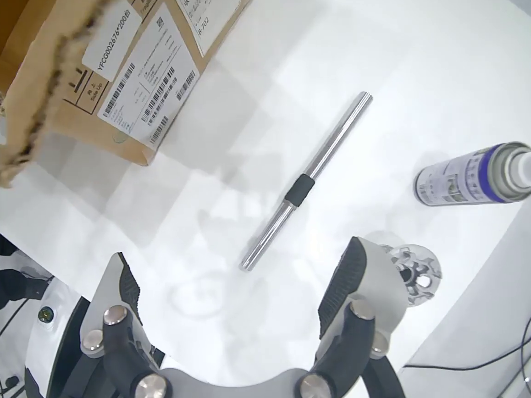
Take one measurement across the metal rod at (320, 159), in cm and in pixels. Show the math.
Real span ~ 23.9 cm
Edges: (244, 270), (367, 92)
Span in pixels = sqrt((367 - 244)**2 + (270 - 92)**2) = 216 px
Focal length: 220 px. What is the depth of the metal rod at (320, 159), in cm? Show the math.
Depth = focal length * real span / span in pixels = 220 * 23.9 / 216 = 24.3 cm
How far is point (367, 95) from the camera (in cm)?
22.4
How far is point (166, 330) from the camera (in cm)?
29.6
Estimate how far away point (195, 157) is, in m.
0.267
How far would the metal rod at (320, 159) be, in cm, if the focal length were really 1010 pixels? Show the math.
Depth = focal length * real span / span in pixels = 1010 * 23.9 / 216 = 111.8 cm
